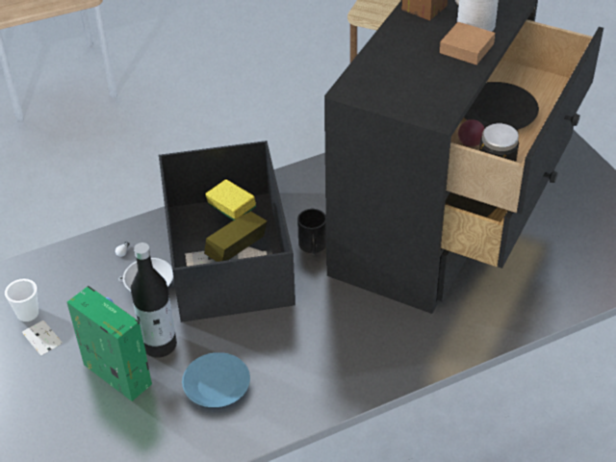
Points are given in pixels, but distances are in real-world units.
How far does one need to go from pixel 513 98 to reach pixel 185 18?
2.653 meters

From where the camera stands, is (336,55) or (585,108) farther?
(336,55)

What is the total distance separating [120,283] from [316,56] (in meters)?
2.255

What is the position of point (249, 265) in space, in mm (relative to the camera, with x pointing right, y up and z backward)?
(-125, -73, -2321)

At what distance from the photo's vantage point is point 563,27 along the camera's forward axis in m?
4.641

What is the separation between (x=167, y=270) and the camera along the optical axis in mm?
2496

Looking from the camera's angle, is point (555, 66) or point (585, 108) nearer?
point (555, 66)

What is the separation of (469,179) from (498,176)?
6.4 centimetres

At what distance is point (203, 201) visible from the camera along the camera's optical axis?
105.46 inches

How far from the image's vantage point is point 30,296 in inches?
95.85

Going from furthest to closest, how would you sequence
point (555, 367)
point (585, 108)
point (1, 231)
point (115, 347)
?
point (585, 108) → point (1, 231) → point (555, 367) → point (115, 347)

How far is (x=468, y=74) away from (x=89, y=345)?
953 millimetres

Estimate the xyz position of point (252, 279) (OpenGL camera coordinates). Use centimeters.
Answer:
(-12.0, -10.6, -235.5)

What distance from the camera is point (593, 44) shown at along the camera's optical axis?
7.465 ft

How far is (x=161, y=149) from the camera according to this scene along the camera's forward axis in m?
4.129

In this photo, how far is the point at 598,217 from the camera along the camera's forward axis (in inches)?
103.07

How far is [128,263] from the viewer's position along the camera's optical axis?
100.12 inches
